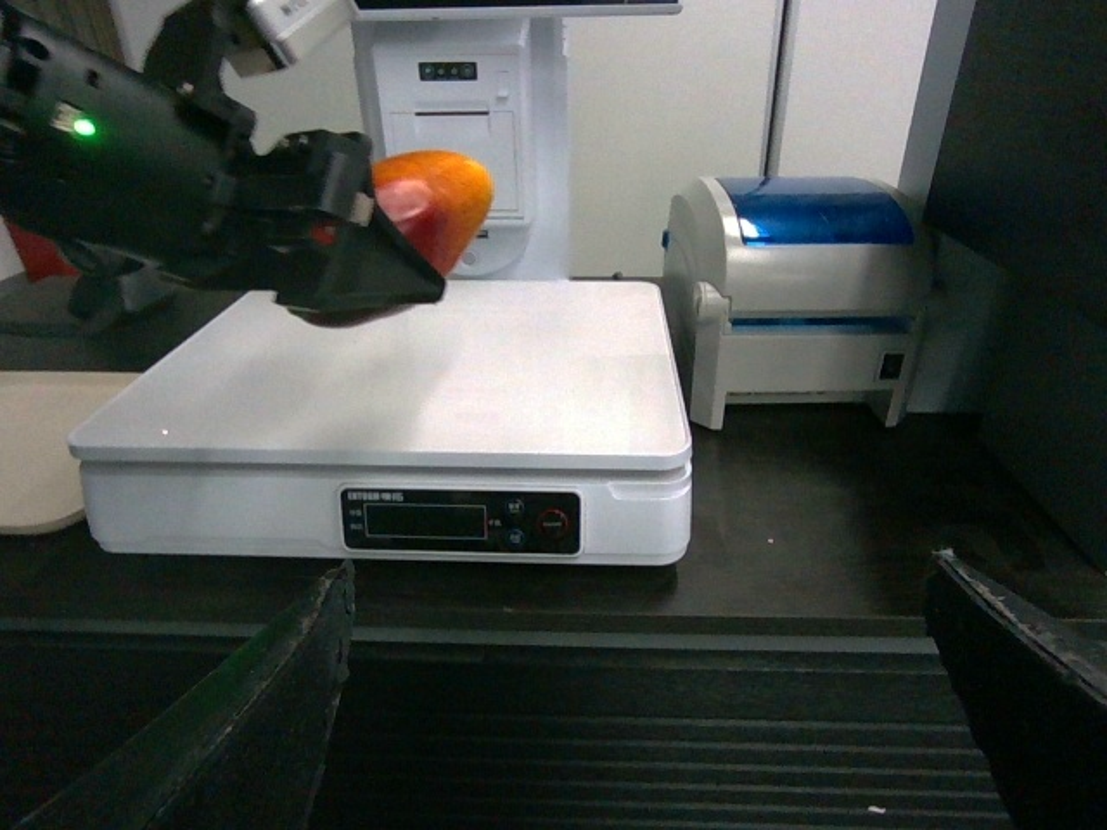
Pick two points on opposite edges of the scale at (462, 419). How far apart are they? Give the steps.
Actual size ≈ 34.8 cm
Edges: (98, 411), (687, 424)
Size in the image = √((687 - 98)² + (424 - 411)²) = 589 px
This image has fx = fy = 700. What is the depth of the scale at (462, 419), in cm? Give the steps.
Depth = focal length · actual size / size in the image = 700 · 34.8 / 589 = 41.4 cm
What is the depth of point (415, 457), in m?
0.37
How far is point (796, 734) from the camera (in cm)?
43.0
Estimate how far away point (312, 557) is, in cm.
40.2
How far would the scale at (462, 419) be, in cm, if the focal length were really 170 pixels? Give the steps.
Depth = focal length · actual size / size in the image = 170 · 34.8 / 589 = 10.0 cm
